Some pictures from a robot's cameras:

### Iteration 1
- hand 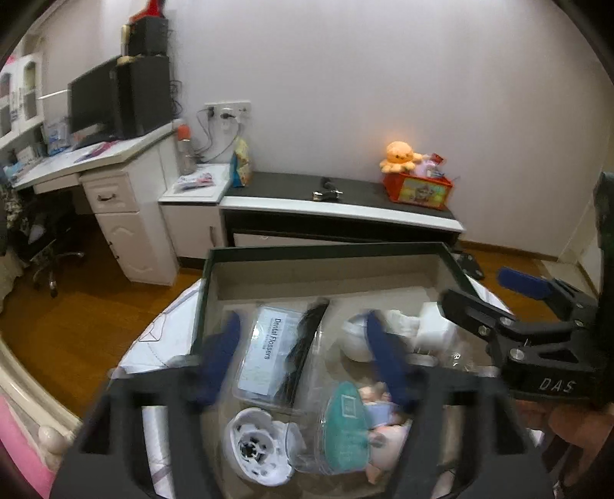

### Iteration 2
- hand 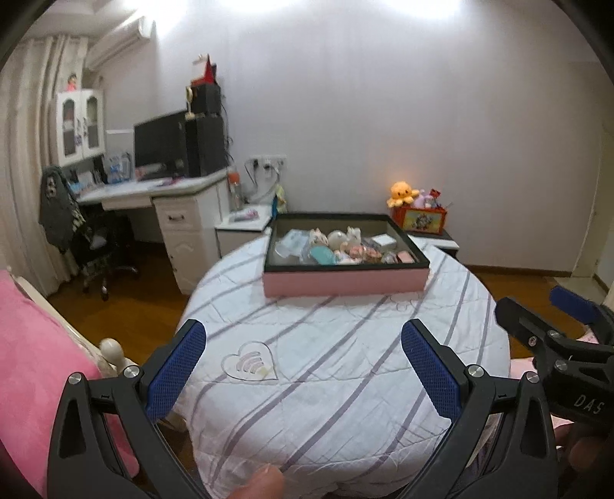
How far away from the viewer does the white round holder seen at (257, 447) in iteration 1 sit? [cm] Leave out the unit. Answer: 10.8
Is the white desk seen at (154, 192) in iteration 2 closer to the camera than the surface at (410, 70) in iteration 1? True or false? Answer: false
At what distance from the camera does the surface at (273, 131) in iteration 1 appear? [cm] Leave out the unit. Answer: 107.4
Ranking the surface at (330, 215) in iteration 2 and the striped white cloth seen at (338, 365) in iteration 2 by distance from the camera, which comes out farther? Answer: surface at (330, 215) in iteration 2
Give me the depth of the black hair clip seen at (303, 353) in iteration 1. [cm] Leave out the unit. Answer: 17.8
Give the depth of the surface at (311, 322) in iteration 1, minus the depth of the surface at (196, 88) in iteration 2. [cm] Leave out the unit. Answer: -83.6
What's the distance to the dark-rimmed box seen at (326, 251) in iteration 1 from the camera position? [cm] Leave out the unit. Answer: 24.7
